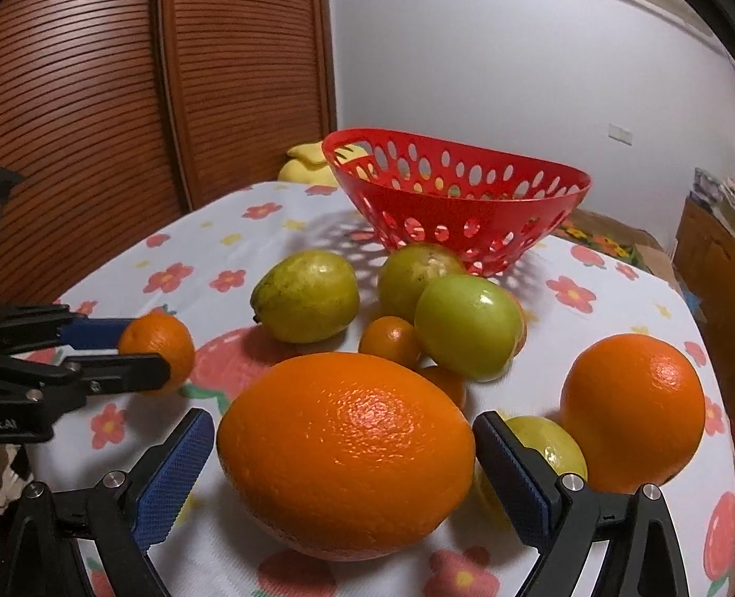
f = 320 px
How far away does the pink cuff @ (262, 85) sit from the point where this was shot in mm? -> not in frame
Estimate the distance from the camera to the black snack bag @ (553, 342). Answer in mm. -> black snack bag not visible
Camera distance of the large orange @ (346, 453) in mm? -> 75 mm
